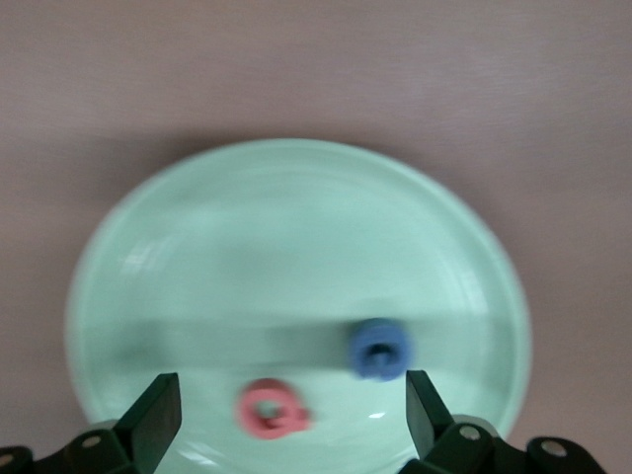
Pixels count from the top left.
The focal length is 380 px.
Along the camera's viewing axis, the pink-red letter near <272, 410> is 0.195m out.
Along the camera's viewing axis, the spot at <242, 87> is 0.161m out.
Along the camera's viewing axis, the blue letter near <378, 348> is 0.181m out.
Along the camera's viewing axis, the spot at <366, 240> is 0.171m out.
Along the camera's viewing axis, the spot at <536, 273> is 0.176m out.
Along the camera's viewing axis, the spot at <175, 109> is 0.165m out.
